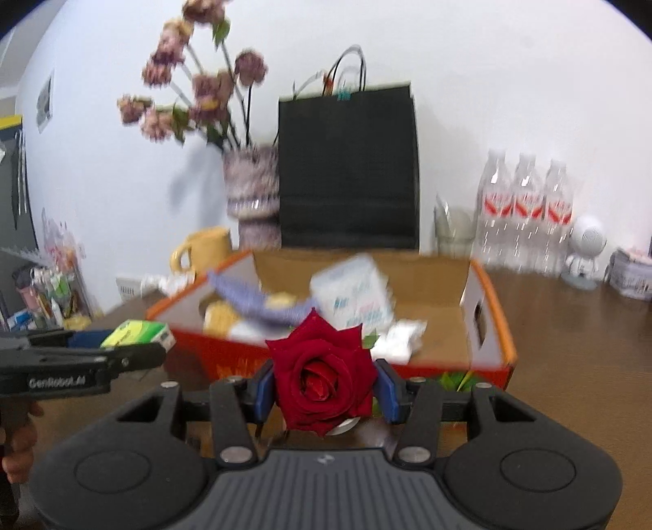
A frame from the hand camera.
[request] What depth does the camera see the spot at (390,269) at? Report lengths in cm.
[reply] about 40.2 centimetres
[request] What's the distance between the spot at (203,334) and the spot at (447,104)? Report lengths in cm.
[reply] about 55.8 centimetres
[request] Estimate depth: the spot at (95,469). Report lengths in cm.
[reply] about 3.9 centimetres
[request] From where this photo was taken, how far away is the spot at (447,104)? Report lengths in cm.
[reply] about 45.9 centimetres
